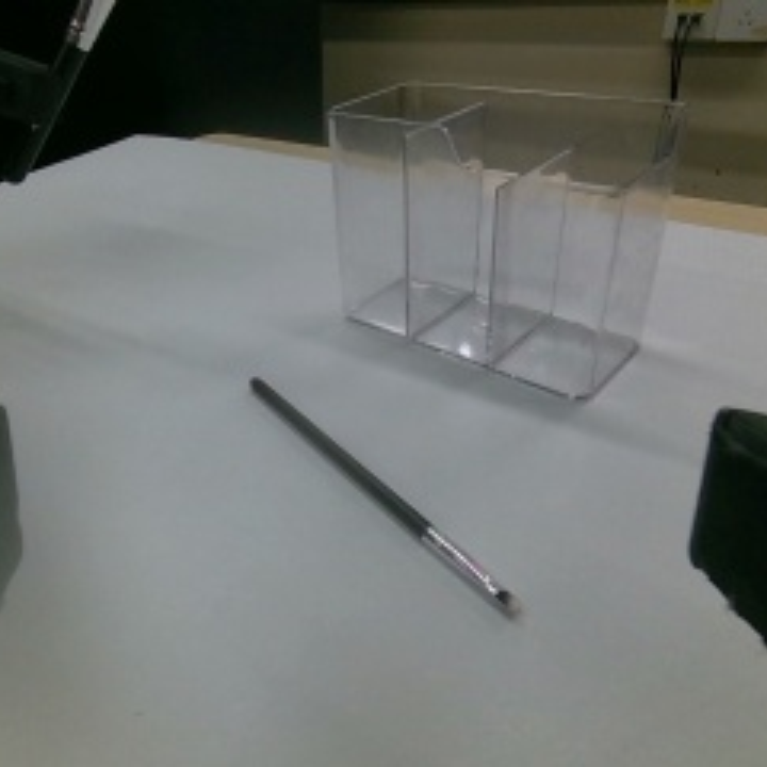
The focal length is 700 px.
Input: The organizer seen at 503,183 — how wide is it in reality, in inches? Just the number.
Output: 5.1
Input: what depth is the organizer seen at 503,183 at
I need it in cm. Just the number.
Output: 24.2
